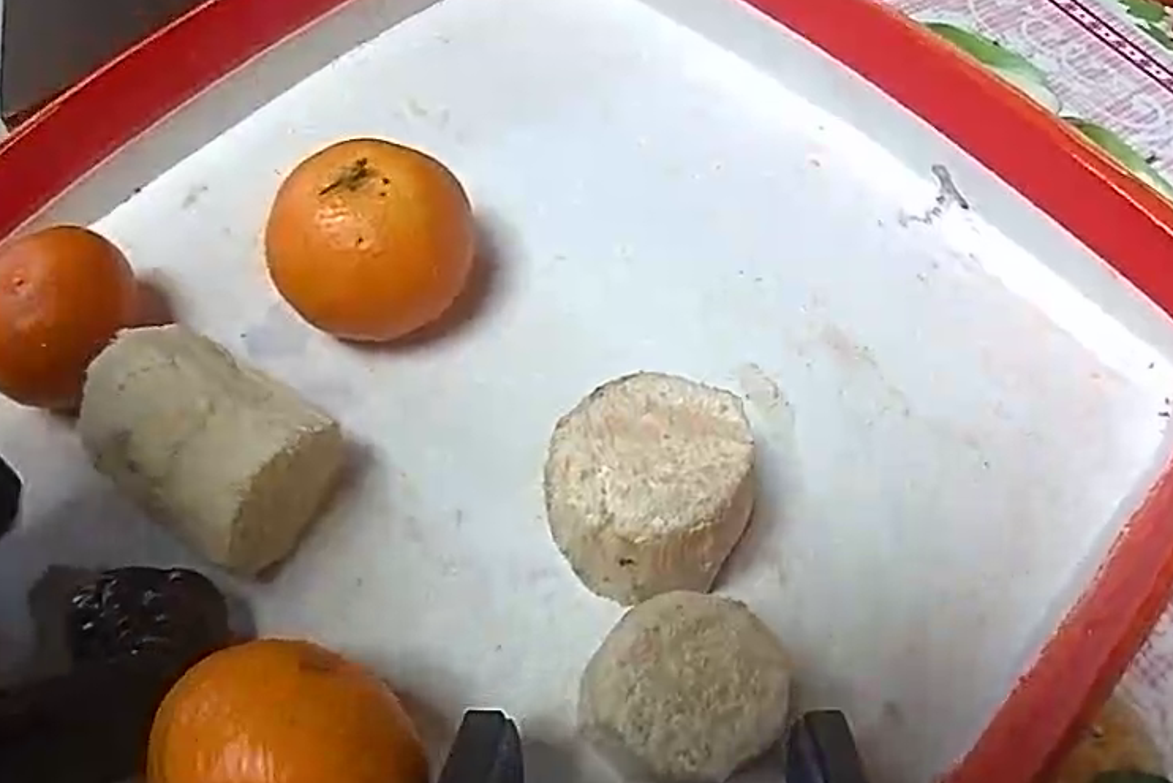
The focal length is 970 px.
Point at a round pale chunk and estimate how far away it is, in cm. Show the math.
Location: (656, 459)
Opposite edges: (544, 488), (754, 488)
Apparent size = 754 − 544 = 210 px
Physical size ≈ 2.9 cm
Depth = focal length × physical size ÷ apparent size = 970 × 2.9 ÷ 210 = 13.4 cm
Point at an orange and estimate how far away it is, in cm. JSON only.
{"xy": [367, 223], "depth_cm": 14.4}
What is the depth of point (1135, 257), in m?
0.162
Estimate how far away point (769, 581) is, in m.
0.149
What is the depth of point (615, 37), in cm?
20.9
